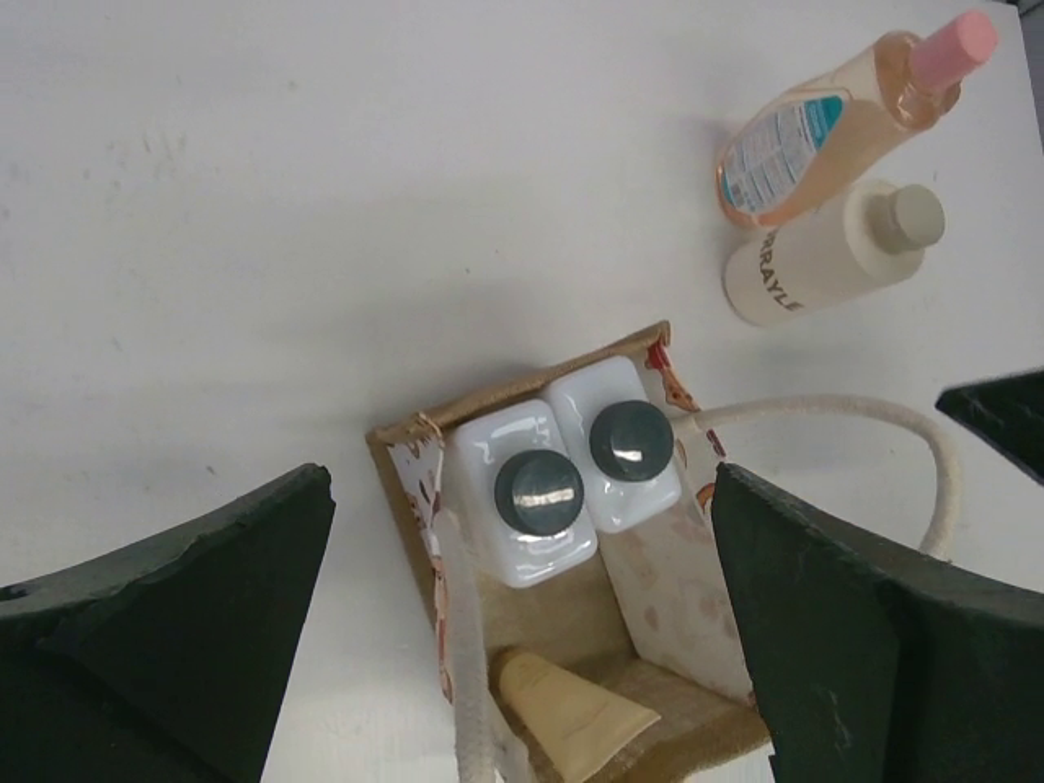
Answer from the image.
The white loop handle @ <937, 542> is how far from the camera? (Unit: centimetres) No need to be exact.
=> That's 25 cm.
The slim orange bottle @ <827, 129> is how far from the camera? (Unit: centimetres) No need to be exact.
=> That's 42 cm.
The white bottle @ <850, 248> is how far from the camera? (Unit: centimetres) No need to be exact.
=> That's 40 cm.
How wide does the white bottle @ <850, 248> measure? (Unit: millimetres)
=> Just about 62 mm.
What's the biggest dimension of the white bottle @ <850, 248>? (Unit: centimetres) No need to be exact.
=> Estimated 16 cm.
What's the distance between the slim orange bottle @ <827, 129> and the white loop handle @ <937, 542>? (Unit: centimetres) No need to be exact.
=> It's about 29 cm.
